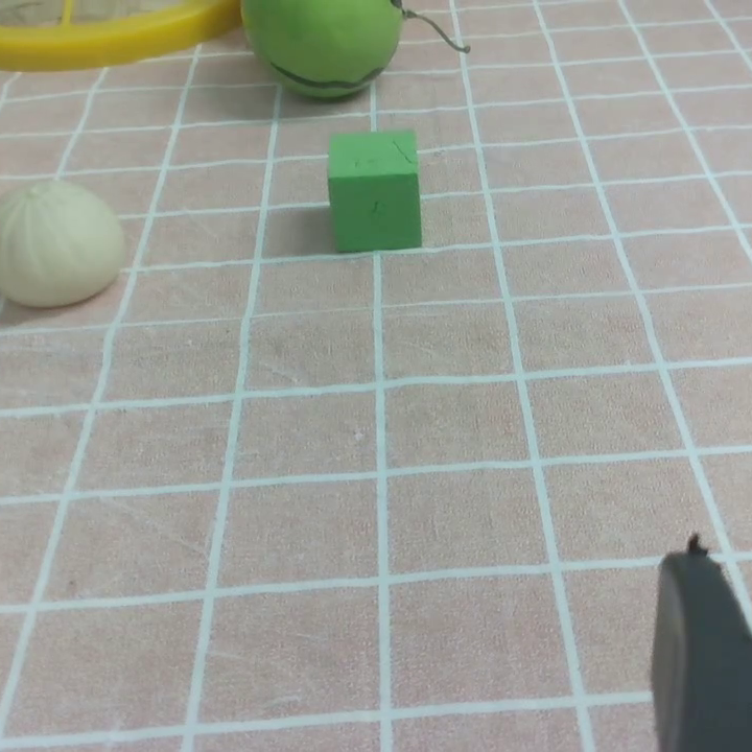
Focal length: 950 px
Grasp planning: width of the green cube?
a: 1.4 inches
b: 2.4 inches
a
Say which is more distant from the camera: the green striped ball fruit or the green cube.
a: the green cube
b: the green striped ball fruit
b
